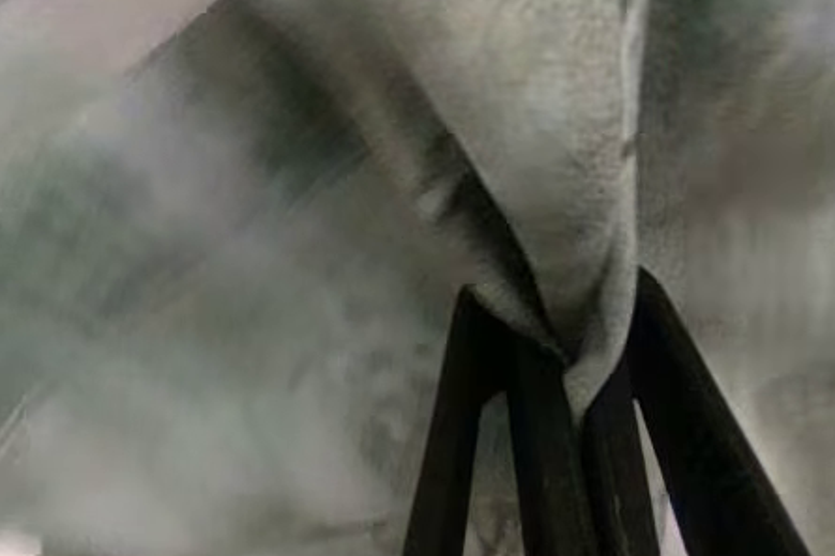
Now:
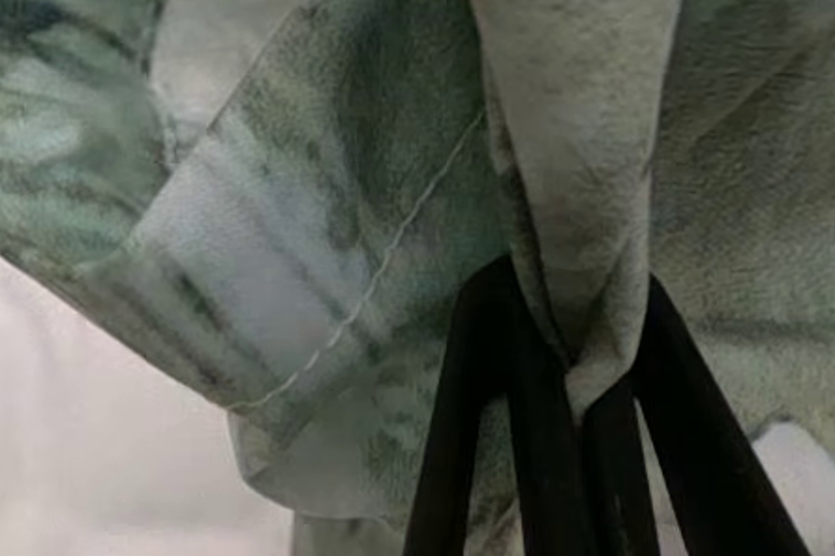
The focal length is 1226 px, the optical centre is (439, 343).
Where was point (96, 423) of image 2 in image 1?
out of view
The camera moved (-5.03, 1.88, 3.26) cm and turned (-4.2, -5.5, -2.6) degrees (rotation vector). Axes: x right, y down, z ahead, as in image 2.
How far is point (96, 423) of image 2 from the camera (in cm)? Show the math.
Match in image 1: out of view, so can't triangulate
Depth by eye ≈ 31.1 cm
